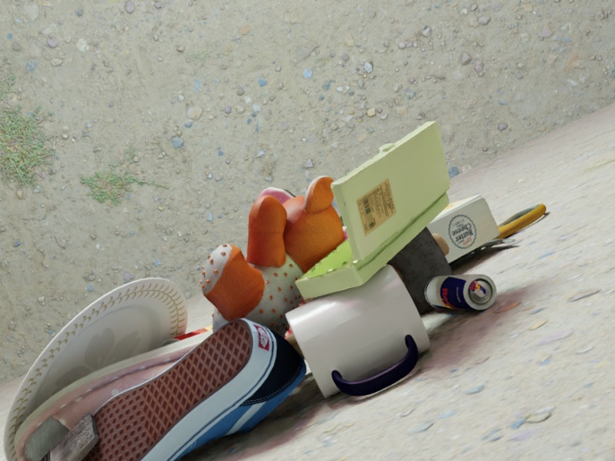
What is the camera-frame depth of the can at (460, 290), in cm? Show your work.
Edge pixels: (424, 292), (496, 292)
Actual size across the line of sight ≈ 6.8 cm
Size in pixels = 496 - 424 = 72 px
Focal length ≈ 820 px
Distance from the camera = focal length * actual size / size in pixels = 820 * 6.8 / 72 = 77.4 cm
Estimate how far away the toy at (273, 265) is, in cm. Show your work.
Edge pixels: (315, 179), (221, 326)
Actual size across the line of sight ≈ 16.0 cm
Size in pixels = sqrt((315 - 221)^2 + (326 - 179)^2) = 174 px
Distance from the camera = focal length * actual size / size in pixels = 820 * 16.0 / 174 = 75.4 cm
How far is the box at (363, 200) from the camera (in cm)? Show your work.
Edge pixels: (296, 284), (442, 146)
Actual size across the line of sight ≈ 17.5 cm
Size in pixels = sqrt((442 - 296)^2 + (284 - 146)^2) = 201 px
Distance from the camera = focal length * actual size / size in pixels = 820 * 17.5 / 201 = 71.4 cm
